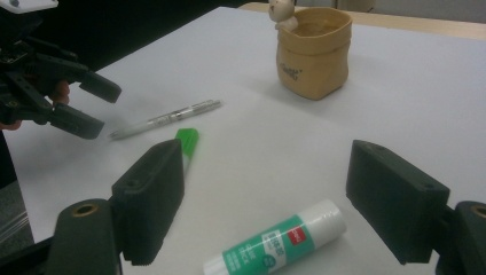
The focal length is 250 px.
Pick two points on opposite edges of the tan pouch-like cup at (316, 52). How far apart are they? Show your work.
Real size ≈ 7.3 cm
Edges: (278, 50), (346, 55)
Size in pixels = √((346 − 278)² + (55 − 50)²) = 68 px
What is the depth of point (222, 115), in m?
0.302
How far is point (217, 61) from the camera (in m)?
0.404
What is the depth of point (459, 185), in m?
0.187
